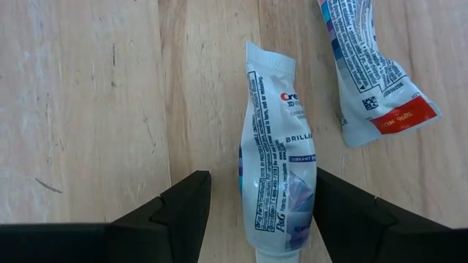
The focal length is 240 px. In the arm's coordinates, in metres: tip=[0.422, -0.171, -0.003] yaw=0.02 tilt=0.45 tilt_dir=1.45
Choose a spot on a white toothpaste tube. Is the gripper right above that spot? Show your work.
White toothpaste tube: at (276, 175)
Spot straight below the gripper: (257, 175)
Offset right in the picture ≈ 0.004 m
Offset up in the picture ≈ 0.001 m
Picture right, in the arm's axes = (cos(yaw), sin(yaw)) = (cos(0.02), sin(0.02)) = (1.000, 0.020)
Picture up, in the arm's axes = (-sin(yaw), cos(yaw)) = (-0.020, 1.000)
Move = offset right × picture right + offset up × picture up = 0.004 × (1.000, 0.020) + 0.001 × (-0.020, 1.000) = (0.004, 0.001) m
New position = tip + move = (0.422, -0.171) + (0.004, 0.001) = (0.426, -0.170) m
Length of the move = √(0.004² + 0.001²) = 0.004 m
Lined up (within 0.02 m)? 0.004 < 0.02, so yes
